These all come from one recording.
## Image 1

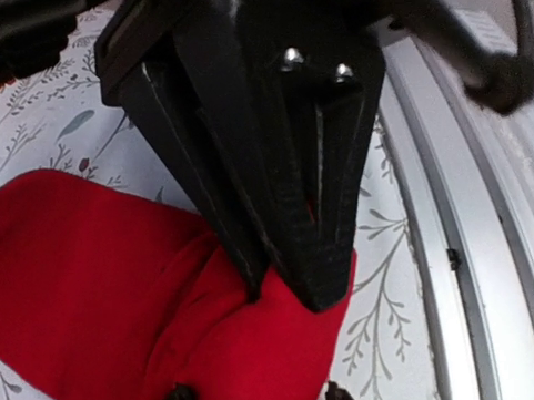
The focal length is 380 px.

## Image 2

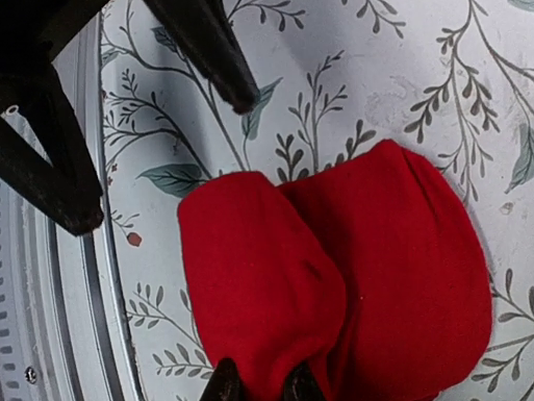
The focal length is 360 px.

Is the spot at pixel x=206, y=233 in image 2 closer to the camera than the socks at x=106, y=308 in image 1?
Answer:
yes
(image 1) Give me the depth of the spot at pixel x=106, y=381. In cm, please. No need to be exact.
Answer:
10 centimetres
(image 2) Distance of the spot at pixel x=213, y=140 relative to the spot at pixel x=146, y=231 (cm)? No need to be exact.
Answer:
5 centimetres
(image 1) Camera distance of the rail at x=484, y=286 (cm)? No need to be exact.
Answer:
12 centimetres
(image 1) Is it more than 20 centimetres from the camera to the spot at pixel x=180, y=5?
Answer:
no
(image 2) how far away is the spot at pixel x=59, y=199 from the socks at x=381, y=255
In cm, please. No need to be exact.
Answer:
9 centimetres
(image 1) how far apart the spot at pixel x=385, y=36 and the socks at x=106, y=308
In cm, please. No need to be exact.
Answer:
13 centimetres
